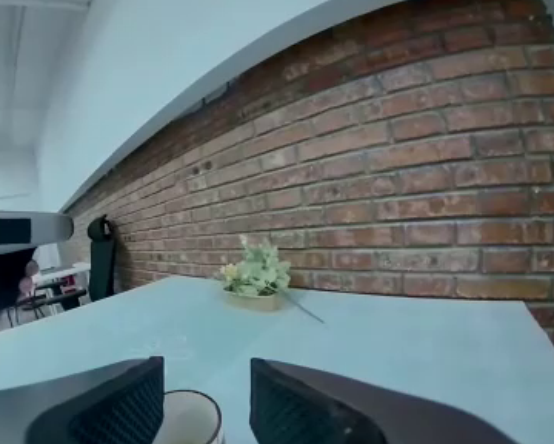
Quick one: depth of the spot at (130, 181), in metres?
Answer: 1.145 metres.
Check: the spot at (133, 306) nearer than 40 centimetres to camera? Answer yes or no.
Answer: No.
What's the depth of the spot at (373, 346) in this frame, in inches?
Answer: 14.9 inches.
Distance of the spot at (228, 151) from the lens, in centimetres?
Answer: 76.4 centimetres.
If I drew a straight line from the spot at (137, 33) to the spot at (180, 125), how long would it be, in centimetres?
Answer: 48.4 centimetres.
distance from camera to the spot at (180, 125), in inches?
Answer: 34.3 inches.
